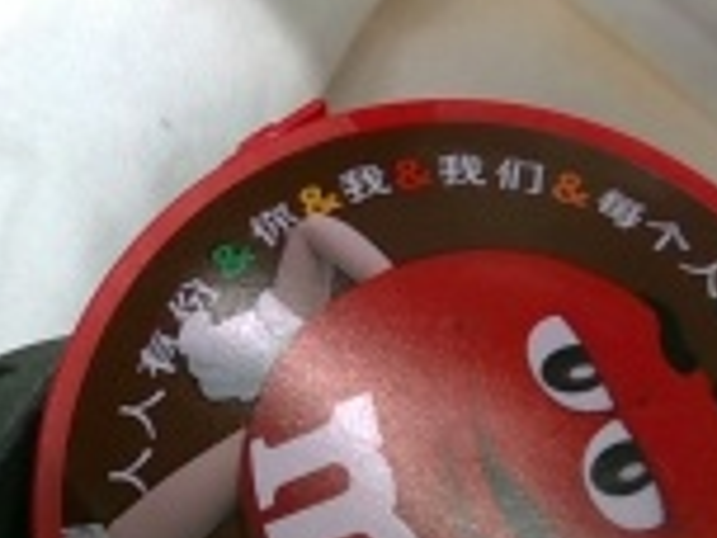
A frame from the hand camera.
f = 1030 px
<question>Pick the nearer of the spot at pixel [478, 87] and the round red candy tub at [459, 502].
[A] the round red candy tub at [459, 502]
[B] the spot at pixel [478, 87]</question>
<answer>A</answer>
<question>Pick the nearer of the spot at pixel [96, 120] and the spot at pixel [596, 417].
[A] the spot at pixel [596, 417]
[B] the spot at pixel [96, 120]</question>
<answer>A</answer>
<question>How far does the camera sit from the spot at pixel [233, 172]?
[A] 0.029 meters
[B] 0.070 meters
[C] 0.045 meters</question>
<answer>B</answer>
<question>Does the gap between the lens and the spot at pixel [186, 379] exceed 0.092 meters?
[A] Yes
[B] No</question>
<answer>B</answer>
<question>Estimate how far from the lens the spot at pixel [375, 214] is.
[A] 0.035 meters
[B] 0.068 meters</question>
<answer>B</answer>
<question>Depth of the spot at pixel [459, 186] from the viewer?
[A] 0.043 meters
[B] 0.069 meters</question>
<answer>B</answer>
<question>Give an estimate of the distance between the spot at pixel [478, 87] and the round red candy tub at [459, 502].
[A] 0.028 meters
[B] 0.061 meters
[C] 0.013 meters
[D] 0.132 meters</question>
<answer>D</answer>
